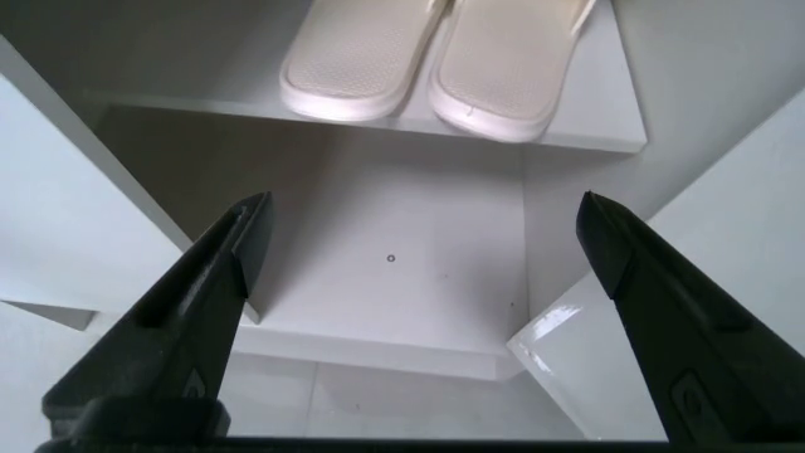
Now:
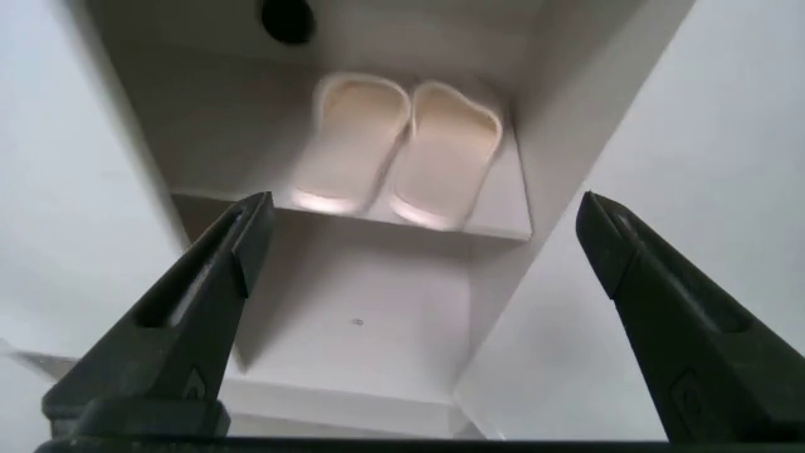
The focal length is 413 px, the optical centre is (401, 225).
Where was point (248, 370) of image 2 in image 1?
[263, 319]
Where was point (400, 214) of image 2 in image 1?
[448, 119]
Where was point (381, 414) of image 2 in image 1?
[422, 367]
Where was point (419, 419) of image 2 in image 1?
[468, 373]
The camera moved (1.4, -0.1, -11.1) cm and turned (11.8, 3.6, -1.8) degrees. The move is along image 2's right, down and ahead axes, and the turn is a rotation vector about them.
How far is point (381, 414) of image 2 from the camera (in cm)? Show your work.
Same point in image 1: (422, 367)
Lens distortion: small
Corrected for the turn = (422, 367) rotated by (-11.8, -3.6, 1.8) degrees = (390, 471)
Disparity in y = 471 - 414 = 57 px
Pixels from centre = 471 - 225 = 246 px
Depth = (focal length × move down - pixels from centre × move ahead) / disparity = (413 × (-0.1) - 246 × (-11.1)) / 57 = (-41.3 - (-2730.6)) / 57 = 2689.3 / 57 = 47.2 cm
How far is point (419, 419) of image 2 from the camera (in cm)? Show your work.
Same point in image 1: (468, 373)
Lens distortion: small
Corrected for the turn = (468, 373) rotated by (-11.8, -3.6, 1.8) degrees = (441, 478)
Disparity in y = 478 - 419 = 59 px
Pixels from centre = 478 - 225 = 253 px
Depth = (focal length × move down - pixels from centre × move ahead) / disparity = (413 × (-0.1) - 253 × (-11.1)) / 59 = (-41.3 - (-2808.3)) / 59 = 2767 / 59 = 46.9 cm
